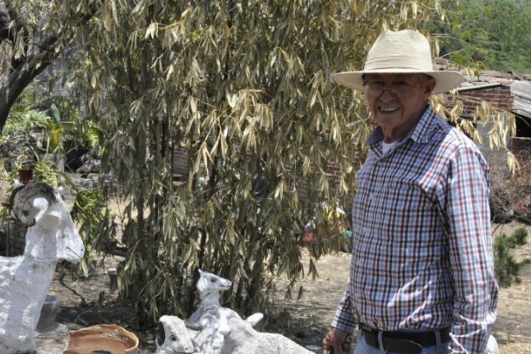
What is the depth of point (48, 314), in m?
6.93
